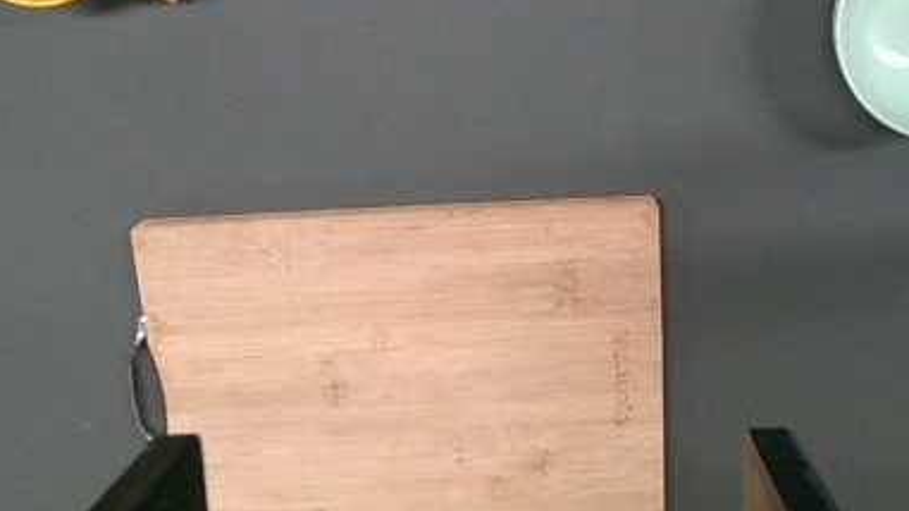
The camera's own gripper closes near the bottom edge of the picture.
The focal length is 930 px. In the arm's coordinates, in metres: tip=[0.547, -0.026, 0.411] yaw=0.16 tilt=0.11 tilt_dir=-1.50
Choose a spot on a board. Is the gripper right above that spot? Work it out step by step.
Board: pixel (409, 373)
Spot straight below the gripper: (526, 111)
Error right in the image ≈ -0.079 m
Error up in the image ≈ -0.169 m
Image right, in the arm's axes = (cos(yaw), sin(yaw)) = (cos(0.16), sin(0.16)) = (0.987, 0.159)
Image up, in the arm's axes = (-sin(yaw), cos(yaw)) = (-0.159, 0.987)
Move = error right * image right + error up * image up = -0.079 * (0.987, 0.159) + (-0.169) * (-0.159, 0.987) = (-0.051, -0.179) m
Goal = tip + move = (0.547, -0.026) + (-0.051, -0.179) = (0.496, -0.205) m
Distance to move = sqrt((-0.051)^2 + (-0.179)^2) = 0.186 m
Lined up (within 0.02 m)? 0.186 >= 0.02, so no
